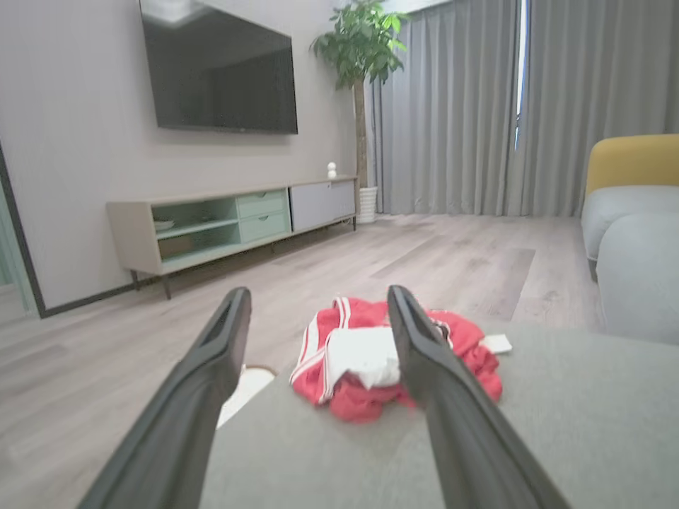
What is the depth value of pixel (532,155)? 130.3 inches
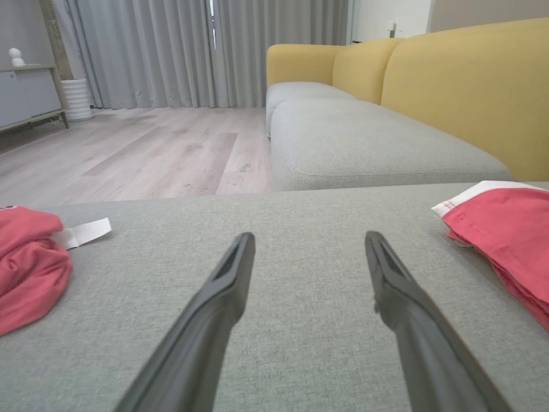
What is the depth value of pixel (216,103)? 138.3 inches
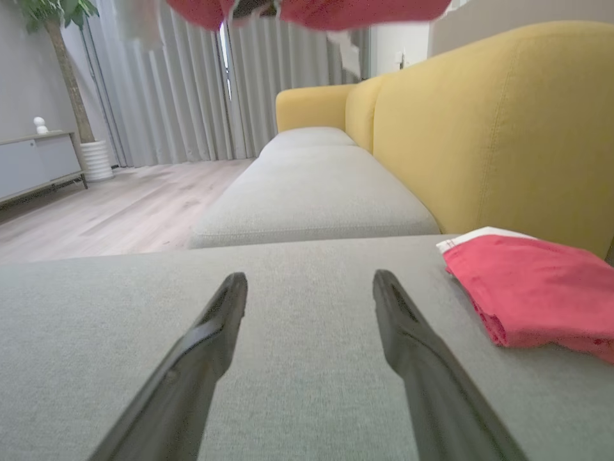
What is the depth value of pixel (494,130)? 21.8 inches
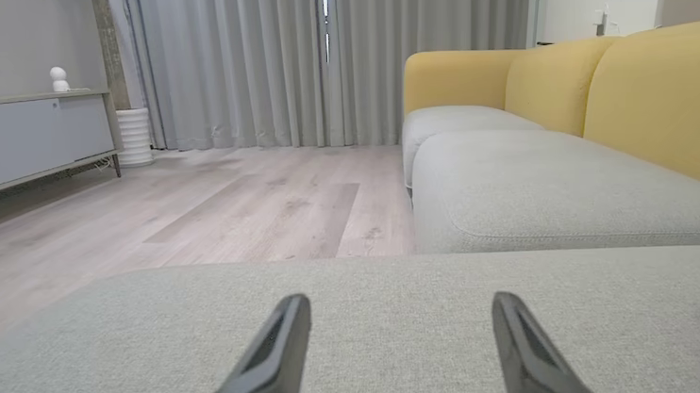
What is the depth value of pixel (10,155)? 83.8 inches
